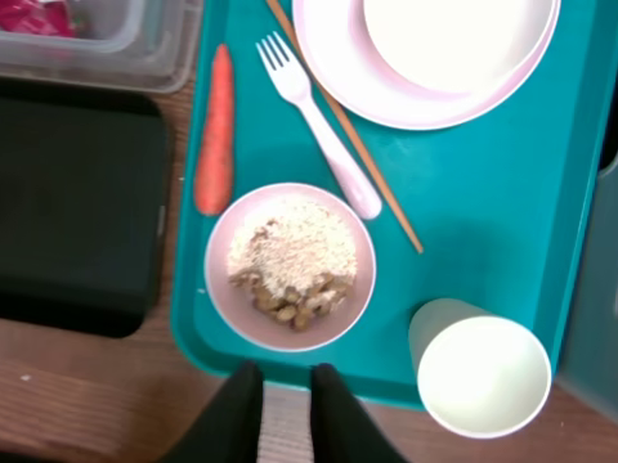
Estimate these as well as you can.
In standard pixel coordinates, does the red shiny snack wrapper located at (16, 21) have a larger x-coordinate than the orange carrot? no
Picture a shutter sliding down over the image from the top. Which gets covered first: the red shiny snack wrapper or the orange carrot? the red shiny snack wrapper
Which border of the frame, right or left, lies nearest the red shiny snack wrapper? left
To bring the orange carrot to the middle of the view, should the viewport pan left or right? left
If the screen darkens row by row starting at the bottom, which of the orange carrot or the red shiny snack wrapper goes dark first? the orange carrot
